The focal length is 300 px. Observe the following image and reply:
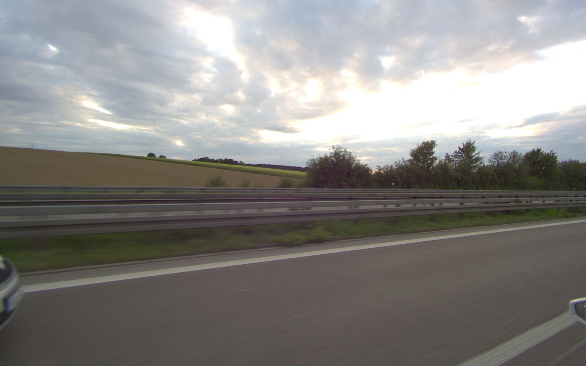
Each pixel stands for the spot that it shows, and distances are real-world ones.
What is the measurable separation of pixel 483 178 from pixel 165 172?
66345mm

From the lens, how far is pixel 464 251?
22.5 feet

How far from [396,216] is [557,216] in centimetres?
1036

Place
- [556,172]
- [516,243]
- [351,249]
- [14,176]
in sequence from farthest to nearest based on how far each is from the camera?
[556,172] > [14,176] > [516,243] > [351,249]

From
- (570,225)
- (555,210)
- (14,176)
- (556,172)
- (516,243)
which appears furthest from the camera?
(556,172)

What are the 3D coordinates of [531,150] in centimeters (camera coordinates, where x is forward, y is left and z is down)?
(6539, -5133, -731)

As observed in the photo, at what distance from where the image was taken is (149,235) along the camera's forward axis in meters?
6.69

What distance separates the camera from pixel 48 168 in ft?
193

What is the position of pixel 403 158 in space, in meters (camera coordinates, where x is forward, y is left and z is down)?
(40.99, -14.84, -3.48)

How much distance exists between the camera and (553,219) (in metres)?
14.1

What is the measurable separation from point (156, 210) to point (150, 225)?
366 mm

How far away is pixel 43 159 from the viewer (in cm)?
7750

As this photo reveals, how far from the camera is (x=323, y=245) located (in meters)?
7.22

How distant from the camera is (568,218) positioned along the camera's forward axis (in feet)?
46.6

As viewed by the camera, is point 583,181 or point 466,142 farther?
point 583,181

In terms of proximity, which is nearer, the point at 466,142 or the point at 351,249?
the point at 351,249

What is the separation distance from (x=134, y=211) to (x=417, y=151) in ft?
141

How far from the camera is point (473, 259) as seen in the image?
6.07 metres

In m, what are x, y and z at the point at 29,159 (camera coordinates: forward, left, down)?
(73.16, 64.76, -5.88)

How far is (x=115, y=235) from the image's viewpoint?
6541 millimetres

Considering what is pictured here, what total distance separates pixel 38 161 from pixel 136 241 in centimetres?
8567

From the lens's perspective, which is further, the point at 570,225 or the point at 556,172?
the point at 556,172

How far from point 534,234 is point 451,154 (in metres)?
47.9
